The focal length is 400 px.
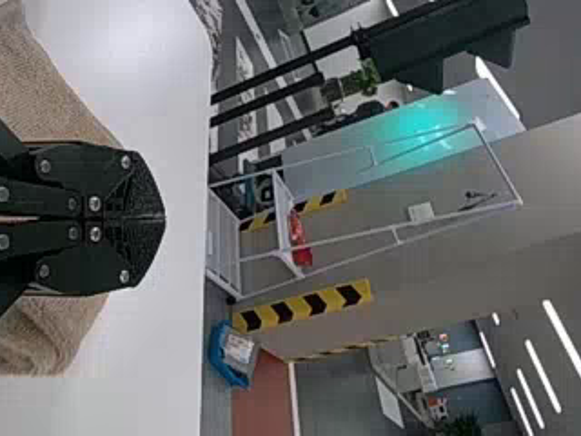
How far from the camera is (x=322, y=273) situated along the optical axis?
7.030 feet

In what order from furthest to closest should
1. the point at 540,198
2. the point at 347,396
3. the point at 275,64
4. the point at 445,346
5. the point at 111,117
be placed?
the point at 445,346
the point at 275,64
the point at 347,396
the point at 540,198
the point at 111,117

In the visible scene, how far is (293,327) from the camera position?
7.506ft

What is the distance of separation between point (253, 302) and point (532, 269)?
1494mm

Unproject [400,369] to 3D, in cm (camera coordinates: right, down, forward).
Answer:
(208.9, 287.8, 743.0)

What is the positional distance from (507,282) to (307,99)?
6991 mm

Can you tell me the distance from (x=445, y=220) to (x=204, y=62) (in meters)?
1.679

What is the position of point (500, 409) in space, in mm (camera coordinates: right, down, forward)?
(6689, 6109, 12369)

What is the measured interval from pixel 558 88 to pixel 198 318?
515.0 cm

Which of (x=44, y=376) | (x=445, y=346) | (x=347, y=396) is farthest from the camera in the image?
(x=445, y=346)

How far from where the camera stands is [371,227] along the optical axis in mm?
2207

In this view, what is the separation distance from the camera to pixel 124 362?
31.9cm

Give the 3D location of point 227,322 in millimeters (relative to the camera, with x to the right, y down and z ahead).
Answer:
(-322, 540, 2045)

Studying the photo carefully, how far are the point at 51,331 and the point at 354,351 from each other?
5530 mm

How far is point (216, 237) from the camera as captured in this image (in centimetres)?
222.6

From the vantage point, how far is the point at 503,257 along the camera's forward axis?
186.3 cm

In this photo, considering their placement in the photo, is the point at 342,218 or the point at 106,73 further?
the point at 342,218

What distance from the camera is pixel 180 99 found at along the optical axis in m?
0.560

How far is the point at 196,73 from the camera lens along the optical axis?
0.640 meters

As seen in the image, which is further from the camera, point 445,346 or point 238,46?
point 445,346

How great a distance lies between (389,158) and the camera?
2.367m

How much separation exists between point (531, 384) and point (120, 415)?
10056 millimetres

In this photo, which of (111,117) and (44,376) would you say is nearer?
(44,376)
